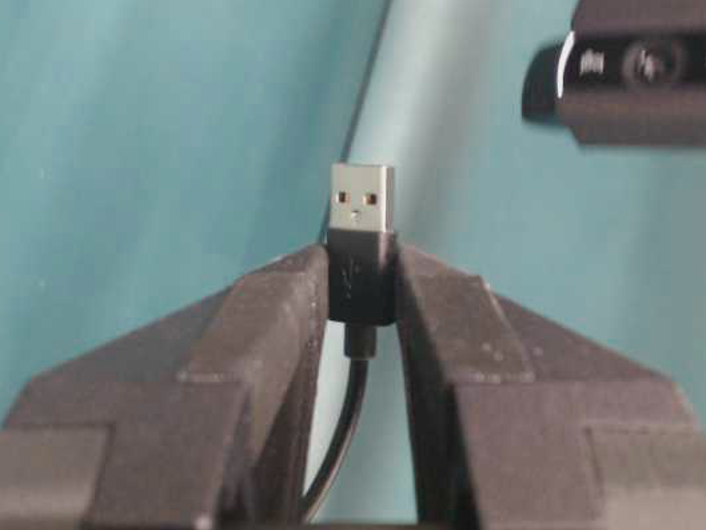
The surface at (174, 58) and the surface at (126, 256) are 8.3cm apart.
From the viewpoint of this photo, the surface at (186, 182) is 37.7cm away.
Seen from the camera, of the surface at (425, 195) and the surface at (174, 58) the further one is the surface at (425, 195).
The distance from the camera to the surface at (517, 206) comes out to 50.2cm.
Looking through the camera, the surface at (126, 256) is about 36.1cm away.
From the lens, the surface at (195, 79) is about 36.2cm away.
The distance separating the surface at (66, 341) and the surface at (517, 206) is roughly 27.0cm.
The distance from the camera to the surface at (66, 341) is 34.1cm.
